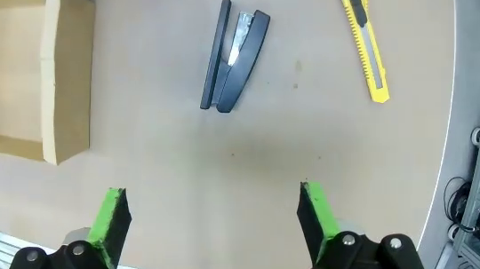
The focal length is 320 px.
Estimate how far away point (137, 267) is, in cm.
39.8
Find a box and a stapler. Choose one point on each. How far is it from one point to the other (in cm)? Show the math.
Box: pixel (66, 77), depth ≈ 31.8 cm
Stapler: pixel (233, 55), depth ≈ 33.4 cm
Gap in the image plane ≈ 17.7 cm
Depth gap = 33.4 − 31.8 = 1.6 cm
Total distance = √(gap in the image plane² + depth gap²) = √(17.7² + 1.6²) = 17.8 cm
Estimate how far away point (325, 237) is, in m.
0.098
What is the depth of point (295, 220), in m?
0.366
